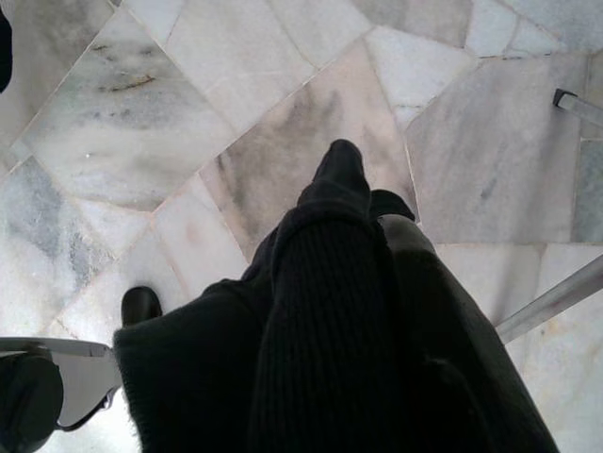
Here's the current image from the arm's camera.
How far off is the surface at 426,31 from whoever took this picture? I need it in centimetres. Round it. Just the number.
68
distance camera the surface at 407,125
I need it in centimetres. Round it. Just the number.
68
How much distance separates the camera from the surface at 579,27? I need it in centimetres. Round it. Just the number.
67
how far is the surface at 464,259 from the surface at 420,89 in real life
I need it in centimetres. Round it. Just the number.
31
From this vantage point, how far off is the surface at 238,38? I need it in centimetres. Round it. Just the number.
70
